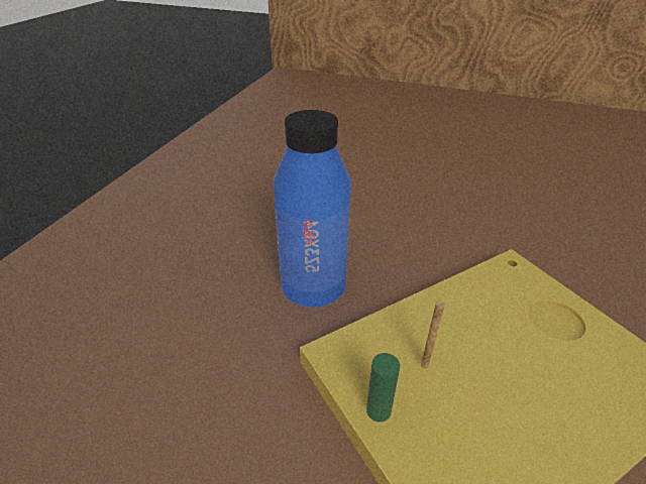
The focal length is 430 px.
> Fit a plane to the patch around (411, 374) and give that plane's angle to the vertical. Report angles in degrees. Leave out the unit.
90
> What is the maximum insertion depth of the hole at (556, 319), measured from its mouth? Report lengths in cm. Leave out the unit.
0.3
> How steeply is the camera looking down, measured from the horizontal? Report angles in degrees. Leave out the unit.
39
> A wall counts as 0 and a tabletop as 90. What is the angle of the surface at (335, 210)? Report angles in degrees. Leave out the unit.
0
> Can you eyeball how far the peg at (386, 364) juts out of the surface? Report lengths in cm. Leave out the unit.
4.0
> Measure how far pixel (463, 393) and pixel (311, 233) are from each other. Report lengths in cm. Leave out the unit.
12.4
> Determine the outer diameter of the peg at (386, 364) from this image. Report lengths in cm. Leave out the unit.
1.3
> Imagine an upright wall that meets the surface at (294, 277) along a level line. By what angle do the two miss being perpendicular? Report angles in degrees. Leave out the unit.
90
